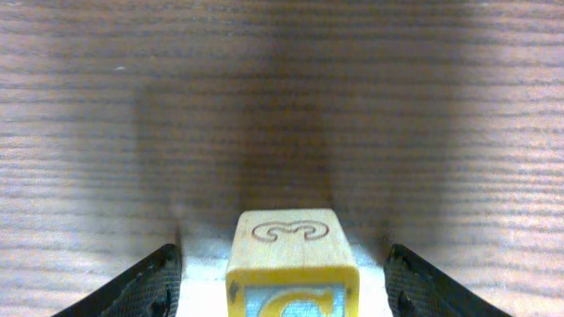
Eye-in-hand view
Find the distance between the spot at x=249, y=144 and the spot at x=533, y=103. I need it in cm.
8.3 cm.
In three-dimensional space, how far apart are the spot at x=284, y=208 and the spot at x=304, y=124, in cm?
2.6 cm.
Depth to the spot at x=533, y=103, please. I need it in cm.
8.6 cm.
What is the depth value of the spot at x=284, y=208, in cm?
9.3 cm.
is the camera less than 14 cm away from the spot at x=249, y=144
Yes.
